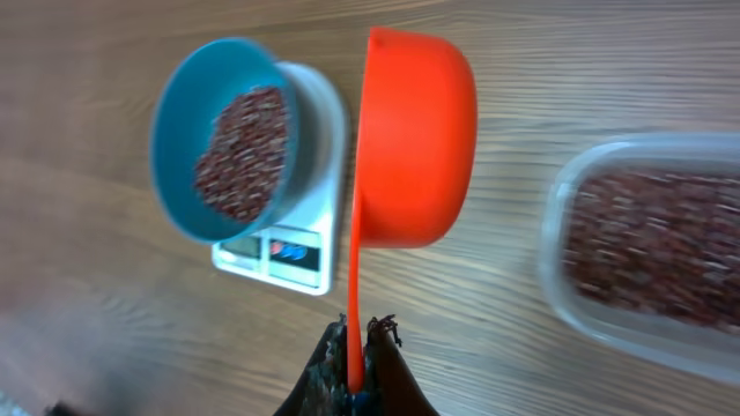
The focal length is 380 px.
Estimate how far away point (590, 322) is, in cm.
21.4
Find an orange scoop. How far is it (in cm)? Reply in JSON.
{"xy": [417, 110], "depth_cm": 8.5}
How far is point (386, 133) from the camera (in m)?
0.085
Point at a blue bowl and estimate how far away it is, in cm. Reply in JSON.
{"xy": [229, 67], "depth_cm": 34.0}
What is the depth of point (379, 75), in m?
0.086
